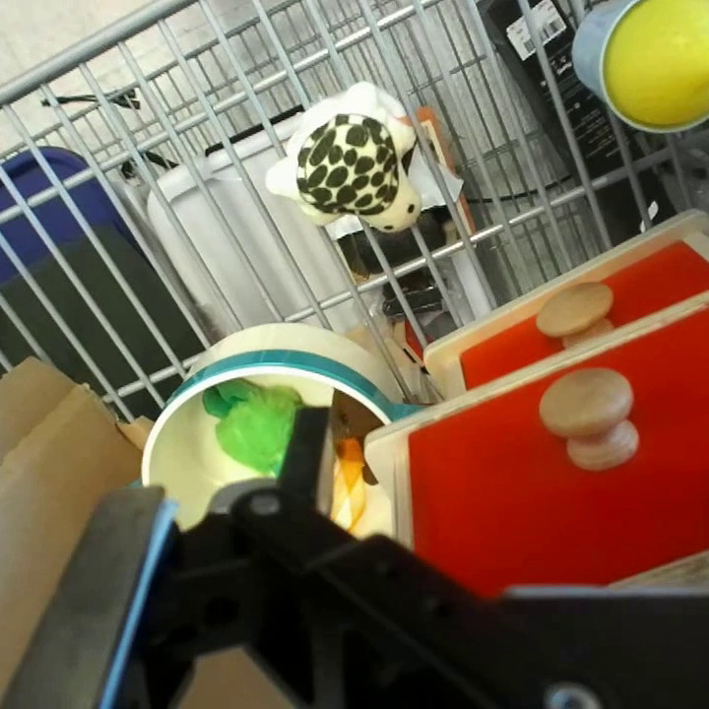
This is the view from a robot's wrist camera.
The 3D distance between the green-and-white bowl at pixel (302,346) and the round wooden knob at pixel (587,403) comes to sixteen centimetres.
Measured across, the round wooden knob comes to two centimetres.
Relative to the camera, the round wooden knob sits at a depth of twenty centimetres.
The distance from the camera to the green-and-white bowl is thirty-three centimetres.
